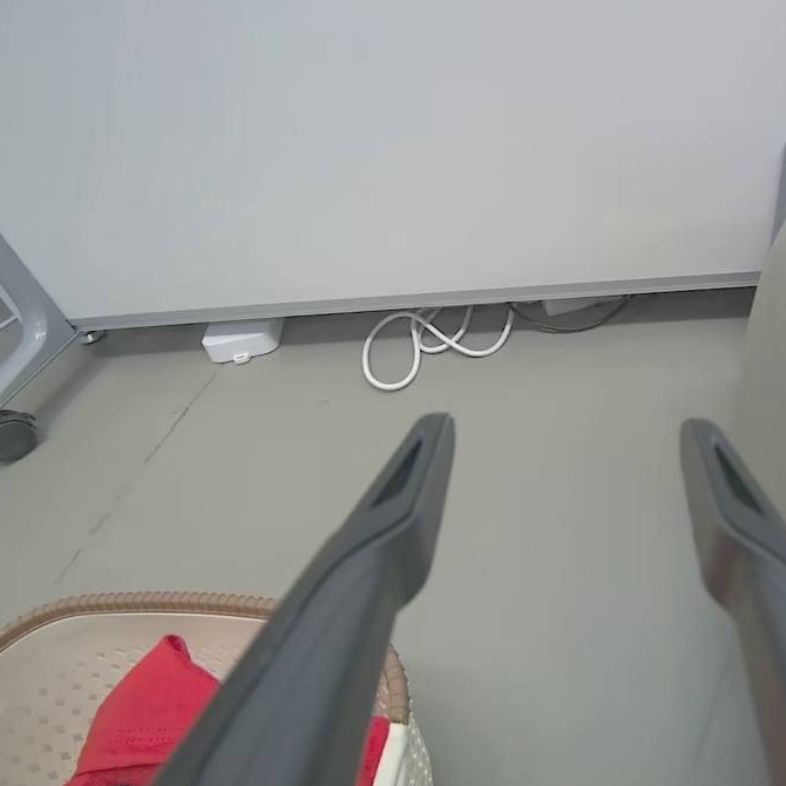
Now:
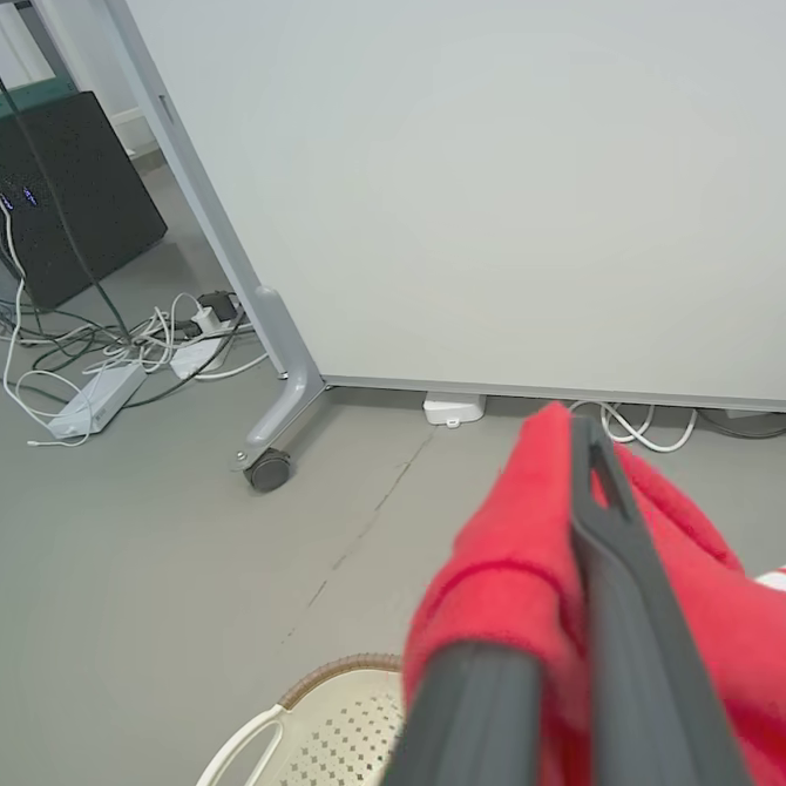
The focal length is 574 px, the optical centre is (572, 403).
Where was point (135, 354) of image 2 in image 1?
out of view
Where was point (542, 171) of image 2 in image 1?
[270, 18]
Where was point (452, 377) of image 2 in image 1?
[225, 303]
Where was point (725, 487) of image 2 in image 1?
[544, 381]
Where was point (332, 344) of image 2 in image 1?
[73, 278]
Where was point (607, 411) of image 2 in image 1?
[417, 322]
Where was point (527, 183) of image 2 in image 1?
[256, 35]
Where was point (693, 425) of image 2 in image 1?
[511, 324]
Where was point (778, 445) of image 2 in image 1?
[598, 335]
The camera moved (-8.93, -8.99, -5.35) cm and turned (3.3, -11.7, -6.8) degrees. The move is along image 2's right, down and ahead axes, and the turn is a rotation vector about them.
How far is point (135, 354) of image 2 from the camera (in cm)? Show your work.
In image 1: out of view, so can't triangulate
Depth ≈ 123.2 cm
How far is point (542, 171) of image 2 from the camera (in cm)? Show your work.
In image 1: (270, 18)
Lens distortion: too large to triangulate
Depth ≈ 61.7 cm
